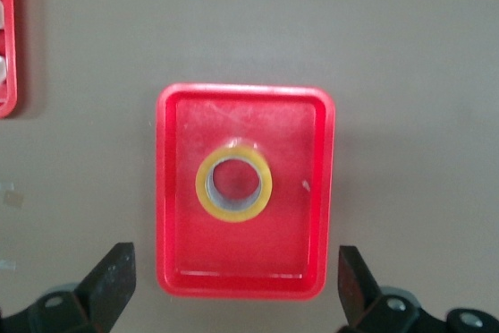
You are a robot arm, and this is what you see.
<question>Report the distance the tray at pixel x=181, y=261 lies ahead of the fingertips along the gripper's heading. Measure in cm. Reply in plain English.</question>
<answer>The approach-axis offset between the TCP and the tray at pixel x=181, y=261 is 38.2 centimetres.</answer>
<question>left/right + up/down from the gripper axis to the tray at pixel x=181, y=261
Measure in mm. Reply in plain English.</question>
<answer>Aligning the claw with the tray at pixel x=181, y=261 in the end effector's frame takes 118 millimetres to the left and 206 millimetres down.</answer>
